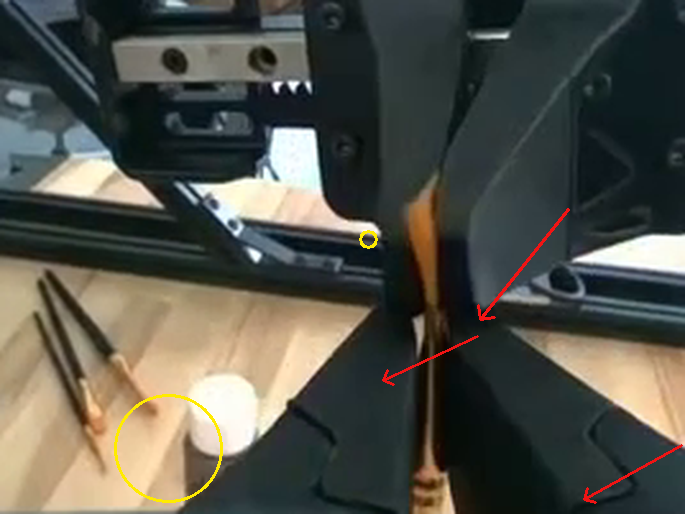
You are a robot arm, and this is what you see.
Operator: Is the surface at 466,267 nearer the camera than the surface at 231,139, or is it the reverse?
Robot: The surface at 466,267.
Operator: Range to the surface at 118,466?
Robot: It's roughly 17.8 inches from the lens.
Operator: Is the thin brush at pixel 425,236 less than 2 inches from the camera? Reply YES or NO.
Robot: NO.
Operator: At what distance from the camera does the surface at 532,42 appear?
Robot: Approximately 4.6 inches.
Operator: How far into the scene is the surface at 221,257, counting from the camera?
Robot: Roughly 23.8 inches from the viewpoint.
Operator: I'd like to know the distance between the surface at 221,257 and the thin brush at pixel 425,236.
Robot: Roughly 20.8 inches in a straight line.
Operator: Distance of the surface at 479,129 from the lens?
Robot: It's roughly 3.9 inches from the lens.
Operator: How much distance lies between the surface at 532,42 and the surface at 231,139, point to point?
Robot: About 3.6 inches apart.
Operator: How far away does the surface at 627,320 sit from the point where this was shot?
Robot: 22.6 inches or so.
